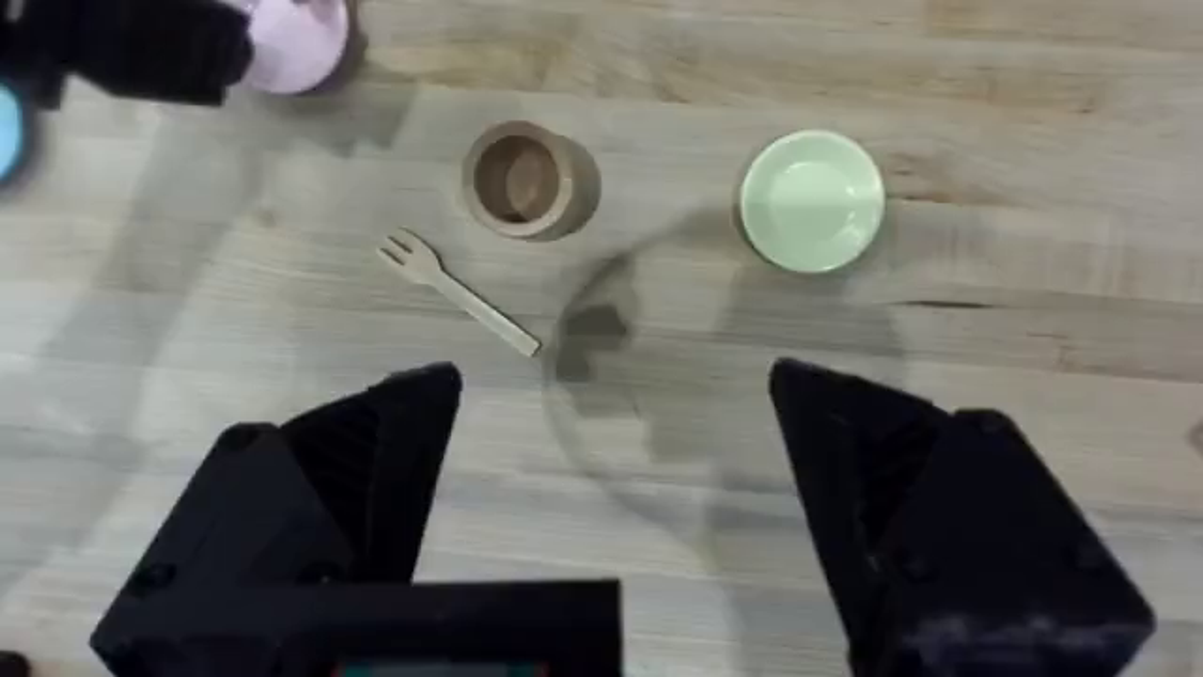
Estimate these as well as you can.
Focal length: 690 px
Operator: What's the yellow-green plate at (812, 194)'s width? In metres, please. Round it.
Robot: 0.08
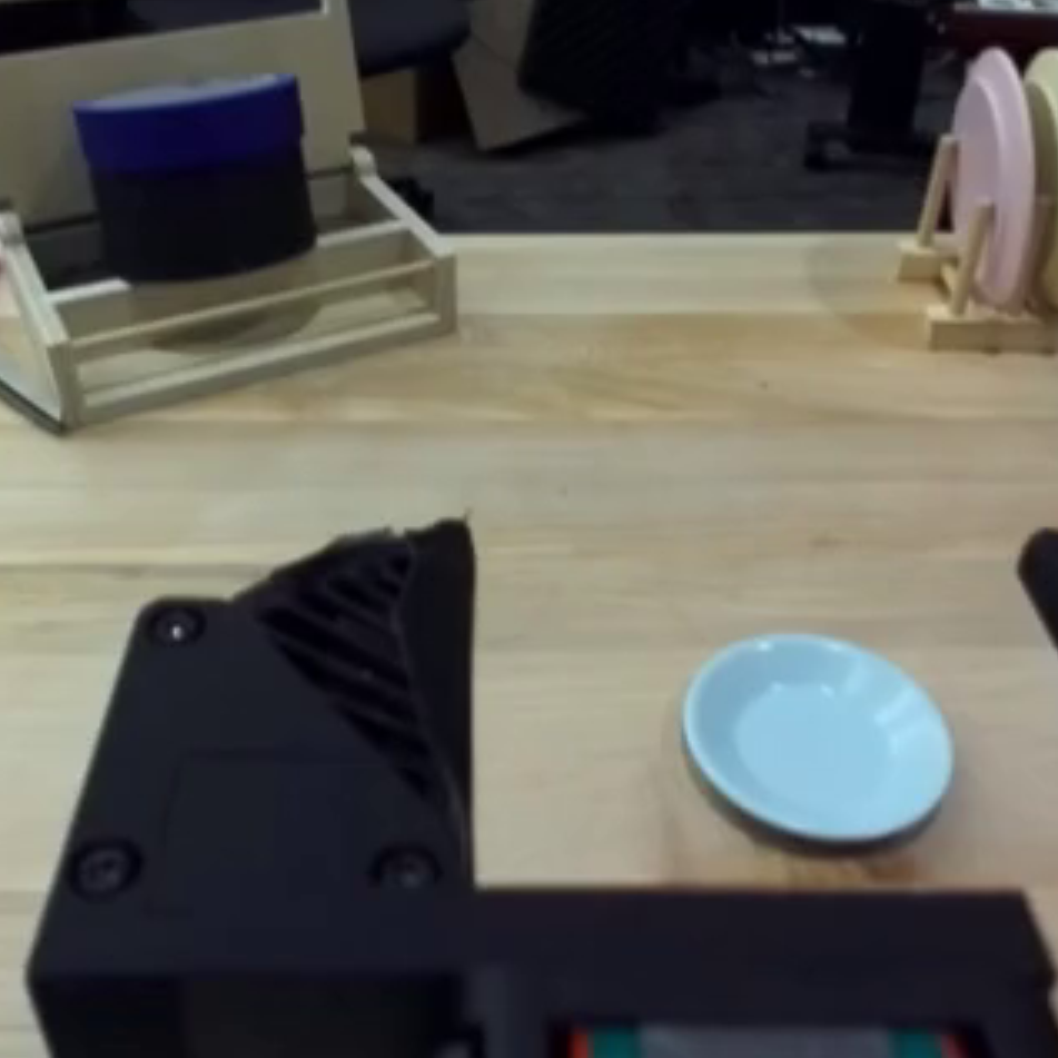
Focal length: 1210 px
Operator: What's the light blue plate at (816, 739)'s width? In metres, please. Round it.
Robot: 0.08
